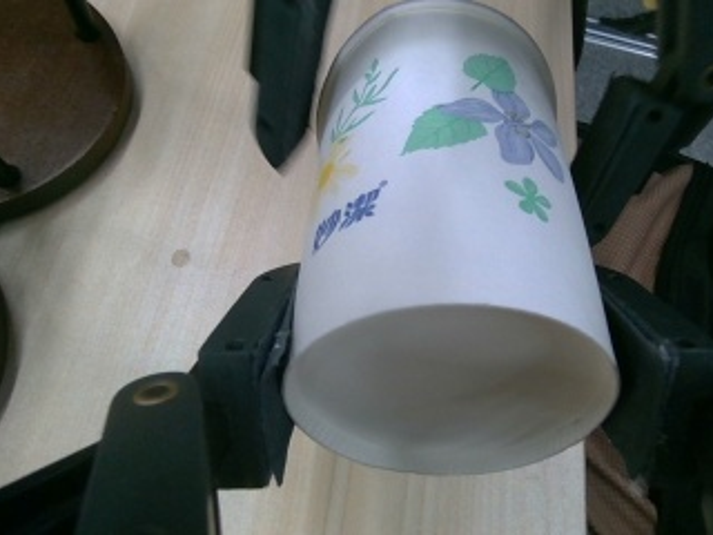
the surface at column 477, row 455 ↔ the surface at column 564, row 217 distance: 4.2 centimetres.
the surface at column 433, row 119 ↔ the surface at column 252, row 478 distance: 6.0 centimetres.
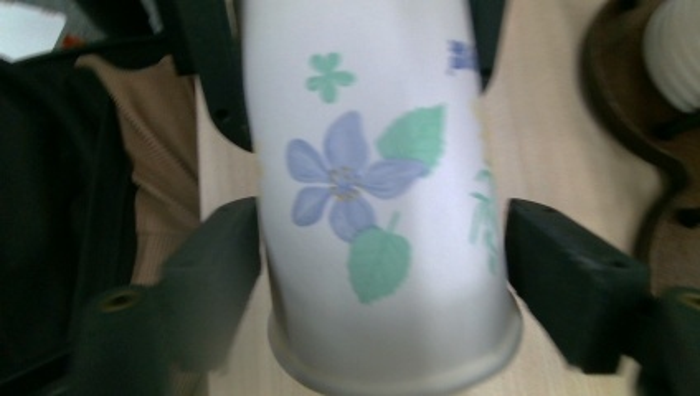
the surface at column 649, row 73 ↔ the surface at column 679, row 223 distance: 6.7 centimetres.
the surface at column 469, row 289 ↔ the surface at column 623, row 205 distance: 14.2 centimetres.
